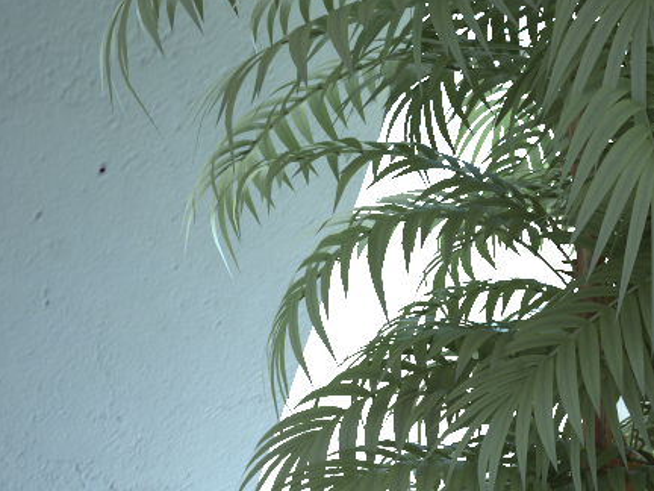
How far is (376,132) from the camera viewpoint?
2095 millimetres

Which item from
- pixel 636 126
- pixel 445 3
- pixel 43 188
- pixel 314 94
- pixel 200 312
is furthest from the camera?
pixel 200 312

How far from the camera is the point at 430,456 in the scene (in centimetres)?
110

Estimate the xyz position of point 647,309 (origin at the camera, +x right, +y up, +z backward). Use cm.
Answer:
(26, -5, -106)

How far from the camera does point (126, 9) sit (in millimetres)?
1120

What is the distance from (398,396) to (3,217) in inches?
41.2

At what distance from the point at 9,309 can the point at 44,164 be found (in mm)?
270

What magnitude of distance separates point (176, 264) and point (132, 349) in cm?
18

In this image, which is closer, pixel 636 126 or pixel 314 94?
pixel 636 126

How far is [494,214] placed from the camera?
1.20m

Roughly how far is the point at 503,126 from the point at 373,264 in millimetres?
541

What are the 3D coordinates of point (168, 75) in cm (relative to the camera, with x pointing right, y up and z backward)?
(-22, 23, -194)

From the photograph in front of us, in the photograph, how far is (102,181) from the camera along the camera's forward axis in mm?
2015

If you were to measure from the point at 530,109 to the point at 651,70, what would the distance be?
0.50 meters

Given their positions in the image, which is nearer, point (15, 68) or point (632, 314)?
point (632, 314)

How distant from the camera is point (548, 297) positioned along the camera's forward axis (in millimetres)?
1252

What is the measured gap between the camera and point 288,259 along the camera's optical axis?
2206mm

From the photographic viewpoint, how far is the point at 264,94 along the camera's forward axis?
6.56 ft

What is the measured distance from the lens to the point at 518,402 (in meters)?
1.02

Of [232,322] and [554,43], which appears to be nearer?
[554,43]

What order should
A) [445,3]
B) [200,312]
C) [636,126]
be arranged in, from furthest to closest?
[200,312] → [445,3] → [636,126]

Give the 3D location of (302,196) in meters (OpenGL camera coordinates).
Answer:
(-0.04, 0.08, -2.13)

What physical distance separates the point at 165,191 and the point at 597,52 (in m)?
1.21
